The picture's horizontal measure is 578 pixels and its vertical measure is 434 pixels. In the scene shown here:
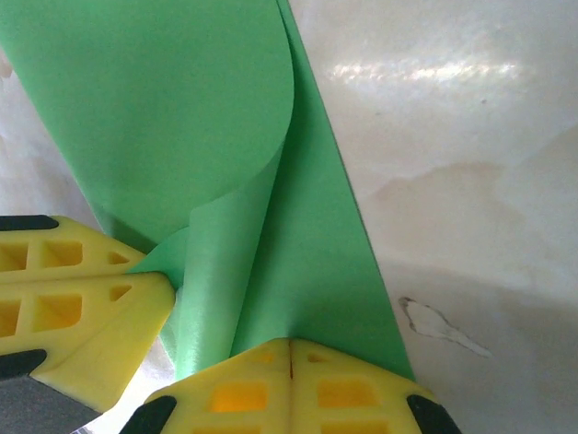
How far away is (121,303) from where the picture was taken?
3.76 inches

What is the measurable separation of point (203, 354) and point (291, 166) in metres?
0.066

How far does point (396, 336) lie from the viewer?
7.2 cm

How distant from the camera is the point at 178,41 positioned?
7.5 centimetres

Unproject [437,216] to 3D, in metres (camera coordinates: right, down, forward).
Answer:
(0.024, 0.000, 0.058)

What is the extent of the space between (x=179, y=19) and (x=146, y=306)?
0.073 m

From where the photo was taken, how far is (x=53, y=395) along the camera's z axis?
85 millimetres

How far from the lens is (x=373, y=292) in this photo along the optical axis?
7.1cm

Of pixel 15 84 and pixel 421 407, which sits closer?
pixel 421 407

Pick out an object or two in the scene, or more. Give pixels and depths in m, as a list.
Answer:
- sheet (296, 226): 0.075 m

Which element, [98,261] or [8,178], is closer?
[98,261]

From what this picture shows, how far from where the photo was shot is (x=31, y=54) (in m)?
0.112

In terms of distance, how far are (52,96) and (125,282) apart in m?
0.066

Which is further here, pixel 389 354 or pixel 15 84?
pixel 15 84

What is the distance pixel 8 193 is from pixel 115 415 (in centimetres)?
14.5

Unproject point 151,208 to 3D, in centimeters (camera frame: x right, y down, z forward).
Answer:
(-4.0, -0.2, 10.5)

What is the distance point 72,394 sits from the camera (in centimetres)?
8.7

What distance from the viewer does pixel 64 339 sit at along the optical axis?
0.085m
